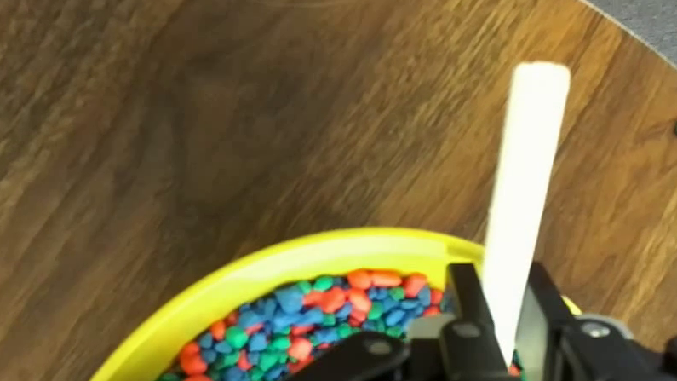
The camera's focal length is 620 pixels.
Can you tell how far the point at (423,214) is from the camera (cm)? The depth is 23.9 cm.
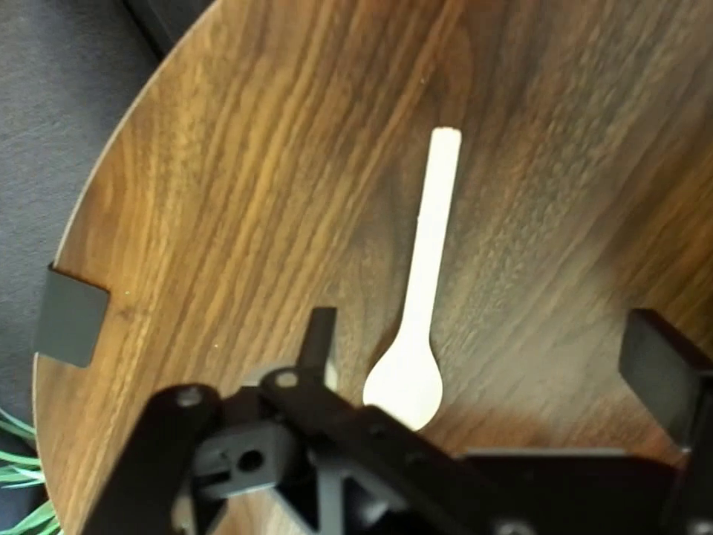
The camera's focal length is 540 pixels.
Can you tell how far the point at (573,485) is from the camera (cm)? The depth is 8.7 cm.
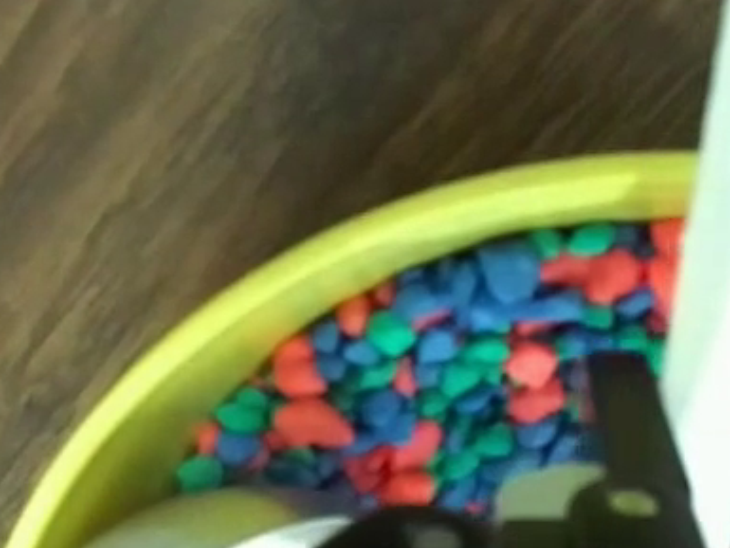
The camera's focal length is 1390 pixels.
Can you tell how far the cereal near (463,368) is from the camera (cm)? The depth is 19.6 cm.
